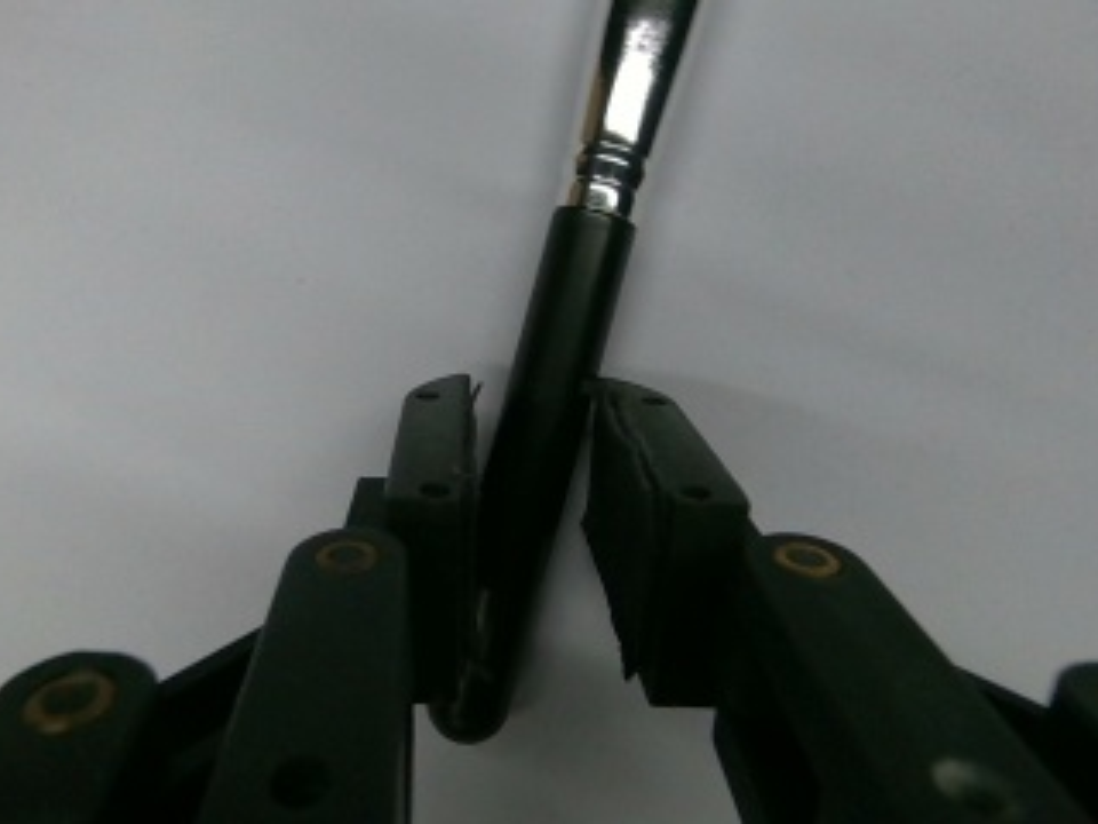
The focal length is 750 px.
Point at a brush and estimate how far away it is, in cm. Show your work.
Pixel: (550, 448)
Opposite edges: (515, 355), (595, 376)
Size in pixels = √((595 - 515)² + (376 - 355)²) = 83 px
Real size ≈ 1.0 cm
Distance from the camera = focal length × real size / size in pixels = 750 × 1.0 / 83 = 9.0 cm
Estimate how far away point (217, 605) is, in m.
0.112
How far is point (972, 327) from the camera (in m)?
0.107
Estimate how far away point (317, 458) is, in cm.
11.2
